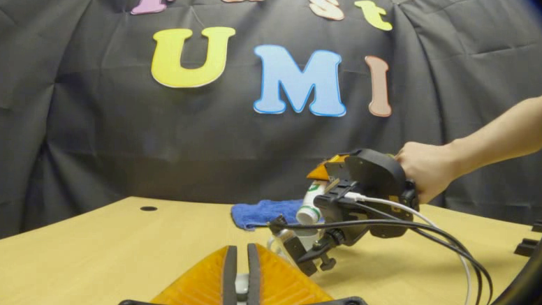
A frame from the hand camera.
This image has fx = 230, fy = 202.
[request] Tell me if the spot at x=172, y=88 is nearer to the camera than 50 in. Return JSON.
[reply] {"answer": true}
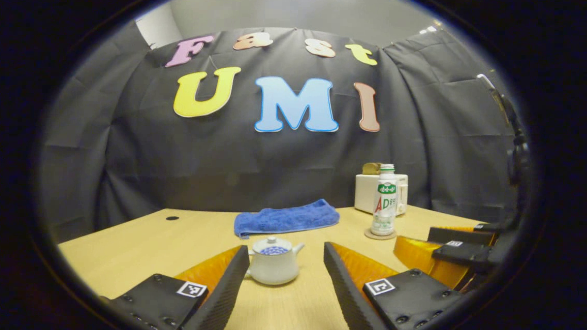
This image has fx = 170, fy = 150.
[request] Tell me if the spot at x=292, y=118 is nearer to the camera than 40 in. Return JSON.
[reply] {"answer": true}
